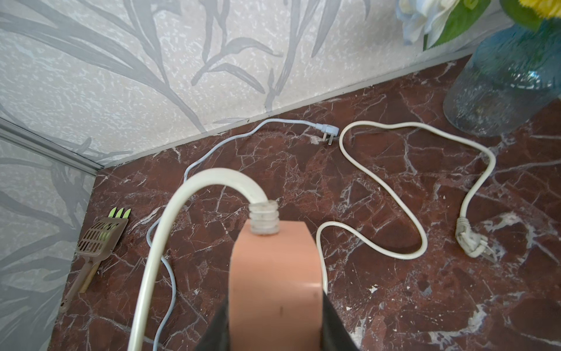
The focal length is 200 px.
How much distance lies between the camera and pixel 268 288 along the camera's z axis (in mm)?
71

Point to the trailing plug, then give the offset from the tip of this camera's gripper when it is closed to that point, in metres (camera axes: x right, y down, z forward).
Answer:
(470,239), offset (0.295, 0.038, 0.200)

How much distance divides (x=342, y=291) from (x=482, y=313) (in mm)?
189

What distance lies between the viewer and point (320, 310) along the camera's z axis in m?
0.07

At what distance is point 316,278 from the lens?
2.80 inches

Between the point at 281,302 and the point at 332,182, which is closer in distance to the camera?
the point at 281,302

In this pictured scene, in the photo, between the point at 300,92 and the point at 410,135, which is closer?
the point at 410,135

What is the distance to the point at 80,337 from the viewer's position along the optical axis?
42.8 cm

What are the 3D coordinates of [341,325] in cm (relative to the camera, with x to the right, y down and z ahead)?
(2.4, 4.9, 7.0)

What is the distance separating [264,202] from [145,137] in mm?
630

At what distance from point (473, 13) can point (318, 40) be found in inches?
10.54

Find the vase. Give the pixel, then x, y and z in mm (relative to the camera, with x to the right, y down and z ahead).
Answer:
[500,91], at (349, -122, 302)

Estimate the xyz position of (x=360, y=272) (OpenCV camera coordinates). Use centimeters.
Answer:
(14.9, 15.3, 33.8)

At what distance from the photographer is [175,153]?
1.850 ft

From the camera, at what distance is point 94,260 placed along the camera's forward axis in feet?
1.51

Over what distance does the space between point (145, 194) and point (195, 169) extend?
0.506 feet

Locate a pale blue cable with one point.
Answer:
[212,148]

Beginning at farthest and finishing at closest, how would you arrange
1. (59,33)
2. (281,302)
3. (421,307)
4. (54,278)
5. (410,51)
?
(54,278)
(410,51)
(59,33)
(421,307)
(281,302)

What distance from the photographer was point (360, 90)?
1.569 ft

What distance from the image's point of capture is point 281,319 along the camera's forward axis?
0.07 metres
